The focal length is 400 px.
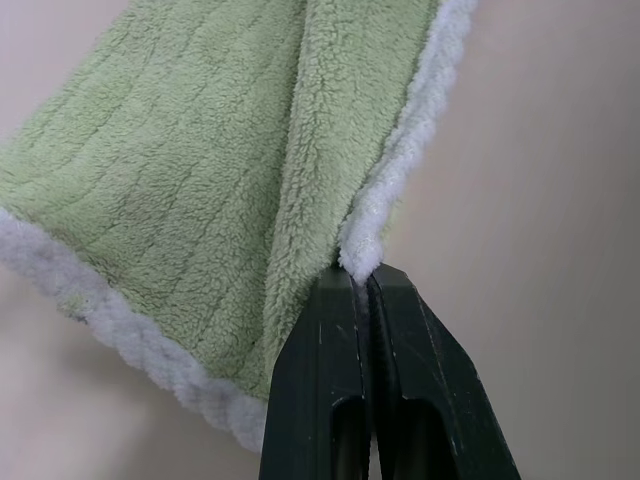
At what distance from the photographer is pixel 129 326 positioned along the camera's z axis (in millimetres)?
95

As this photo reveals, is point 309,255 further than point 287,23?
No

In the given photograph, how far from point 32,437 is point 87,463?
0.02m

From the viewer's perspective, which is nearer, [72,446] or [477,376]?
[477,376]

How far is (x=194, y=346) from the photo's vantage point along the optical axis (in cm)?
9.2

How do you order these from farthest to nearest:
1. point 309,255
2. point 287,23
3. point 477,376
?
point 287,23 → point 309,255 → point 477,376

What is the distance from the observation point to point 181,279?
9.8 cm

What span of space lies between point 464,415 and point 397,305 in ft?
0.07

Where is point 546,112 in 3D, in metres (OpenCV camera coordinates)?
(0.062, -0.036, 0.108)

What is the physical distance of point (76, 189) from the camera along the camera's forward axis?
4.26 inches

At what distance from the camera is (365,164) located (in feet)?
0.32

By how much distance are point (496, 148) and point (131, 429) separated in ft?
0.40

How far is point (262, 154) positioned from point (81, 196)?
51mm

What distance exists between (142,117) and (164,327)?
0.06 metres

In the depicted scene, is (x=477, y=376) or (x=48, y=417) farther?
(x=48, y=417)

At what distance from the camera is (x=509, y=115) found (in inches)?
4.17

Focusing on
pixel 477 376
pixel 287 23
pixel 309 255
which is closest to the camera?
pixel 477 376

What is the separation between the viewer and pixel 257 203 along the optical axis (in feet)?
0.33

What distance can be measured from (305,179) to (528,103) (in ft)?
0.22

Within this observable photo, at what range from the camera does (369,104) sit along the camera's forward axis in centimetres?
9.9

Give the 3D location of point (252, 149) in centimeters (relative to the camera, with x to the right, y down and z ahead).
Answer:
(-1.8, -2.5, 10.6)

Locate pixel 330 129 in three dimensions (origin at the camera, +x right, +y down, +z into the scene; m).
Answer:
(0.002, -0.027, 0.094)

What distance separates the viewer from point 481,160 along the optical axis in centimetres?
10.3
